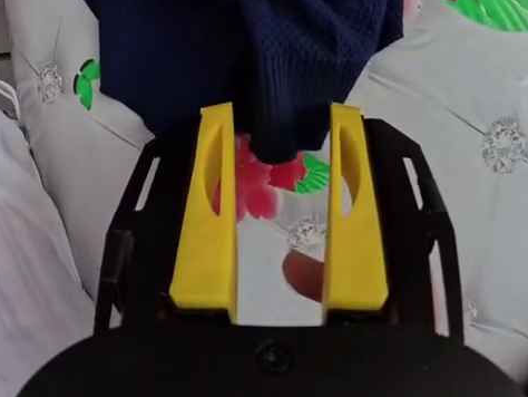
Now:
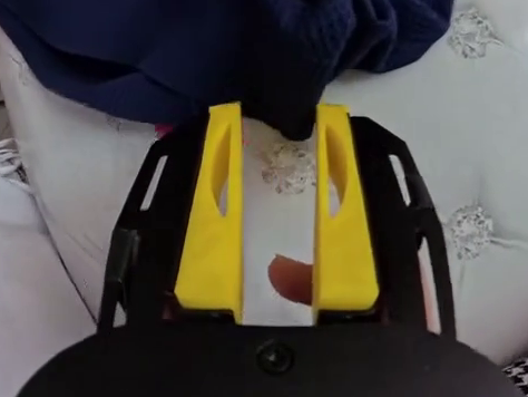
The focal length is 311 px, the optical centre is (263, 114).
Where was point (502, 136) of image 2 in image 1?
[505, 245]
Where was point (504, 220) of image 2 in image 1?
[485, 309]
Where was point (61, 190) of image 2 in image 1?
[82, 218]
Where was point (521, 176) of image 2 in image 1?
[511, 278]
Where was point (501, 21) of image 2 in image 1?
out of view
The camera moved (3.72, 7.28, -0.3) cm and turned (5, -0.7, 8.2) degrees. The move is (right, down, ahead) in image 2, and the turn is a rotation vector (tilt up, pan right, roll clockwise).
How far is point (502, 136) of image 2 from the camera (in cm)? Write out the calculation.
Same point in image 1: (505, 245)
Lens distortion: too large to triangulate
Depth by eye ≈ 17.8 cm
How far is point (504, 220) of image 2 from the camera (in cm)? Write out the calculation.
Same point in image 1: (485, 309)
Lens distortion: too large to triangulate
Depth by eye ≈ 17.3 cm
